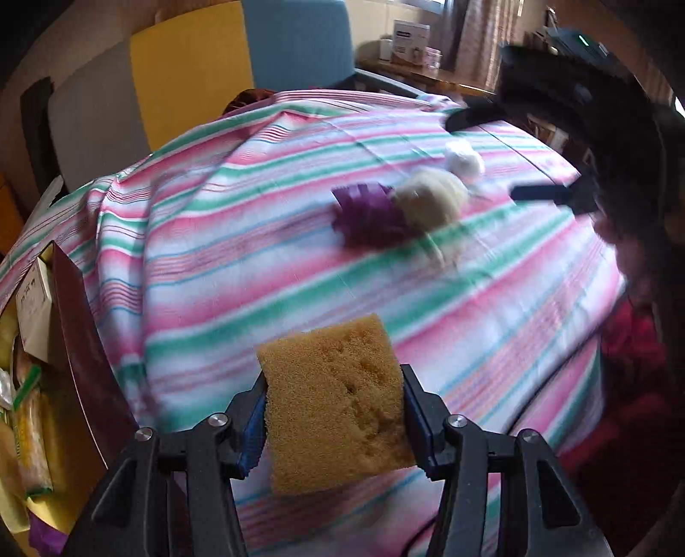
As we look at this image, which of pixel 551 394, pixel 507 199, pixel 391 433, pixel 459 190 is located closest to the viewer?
pixel 391 433

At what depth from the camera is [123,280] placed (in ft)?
0.546

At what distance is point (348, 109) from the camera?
0.372 m

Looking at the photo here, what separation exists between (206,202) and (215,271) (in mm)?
87

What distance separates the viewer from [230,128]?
0.921 ft

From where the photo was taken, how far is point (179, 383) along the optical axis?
125 millimetres

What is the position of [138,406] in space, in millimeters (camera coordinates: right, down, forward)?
(-125, 68, 121)

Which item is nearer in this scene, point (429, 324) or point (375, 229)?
point (429, 324)

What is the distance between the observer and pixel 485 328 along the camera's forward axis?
16.1 cm

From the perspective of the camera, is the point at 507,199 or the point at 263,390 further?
the point at 507,199

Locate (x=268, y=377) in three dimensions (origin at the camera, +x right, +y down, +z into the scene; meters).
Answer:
(-0.027, 0.031, 0.097)

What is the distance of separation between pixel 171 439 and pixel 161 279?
0.137 metres

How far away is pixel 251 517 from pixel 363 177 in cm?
29.6

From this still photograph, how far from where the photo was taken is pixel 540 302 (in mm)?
175

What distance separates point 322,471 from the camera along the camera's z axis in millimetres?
76

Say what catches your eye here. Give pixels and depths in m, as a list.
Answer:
- yellow-brown sponge (336,400): 0.093 m
- pouch (430,201): 0.180 m
- striped tablecloth (266,239): 0.197 m

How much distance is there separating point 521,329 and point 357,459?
0.158 m

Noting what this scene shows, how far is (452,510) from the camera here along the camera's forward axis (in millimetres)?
39
